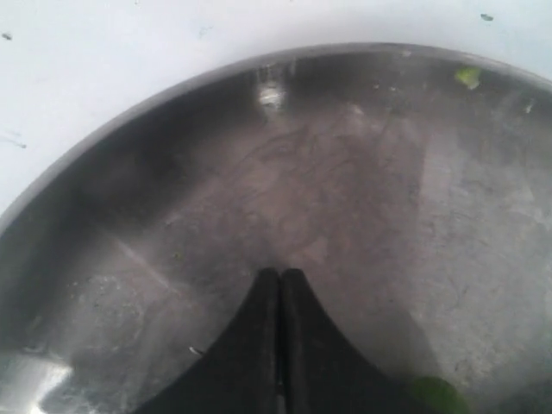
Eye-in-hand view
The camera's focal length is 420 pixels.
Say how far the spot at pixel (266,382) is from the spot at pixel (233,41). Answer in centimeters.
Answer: That's roughly 11.3 cm.
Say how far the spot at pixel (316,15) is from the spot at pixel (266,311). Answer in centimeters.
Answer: That's roughly 10.7 cm.
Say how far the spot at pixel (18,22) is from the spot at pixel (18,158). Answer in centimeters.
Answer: That's roughly 4.7 cm.
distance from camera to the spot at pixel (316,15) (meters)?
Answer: The camera is 0.150 m from the spot at pixel (316,15).
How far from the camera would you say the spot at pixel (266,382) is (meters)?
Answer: Roughly 0.067 m.
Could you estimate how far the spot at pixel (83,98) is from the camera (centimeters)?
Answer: Approximately 13.7 cm.
